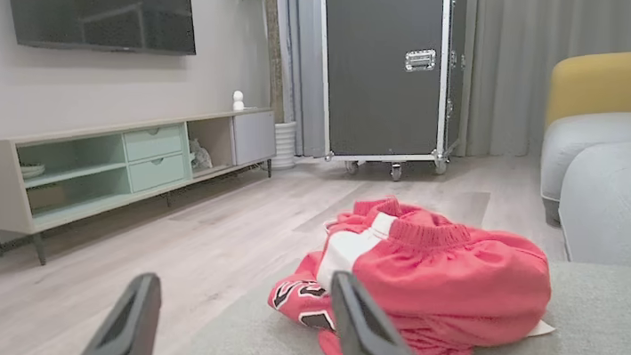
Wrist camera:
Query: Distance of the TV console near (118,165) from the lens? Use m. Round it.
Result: Its depth is about 1.98 meters.
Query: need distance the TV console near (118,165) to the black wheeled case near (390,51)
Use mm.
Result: Straight line: 1718 millimeters.
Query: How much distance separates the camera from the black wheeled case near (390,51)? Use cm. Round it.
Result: I'd estimate 281 centimeters.
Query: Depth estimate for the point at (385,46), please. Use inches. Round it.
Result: That's 111 inches.
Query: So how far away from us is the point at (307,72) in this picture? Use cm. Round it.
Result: 416 centimeters.
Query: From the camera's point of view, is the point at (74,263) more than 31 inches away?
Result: yes
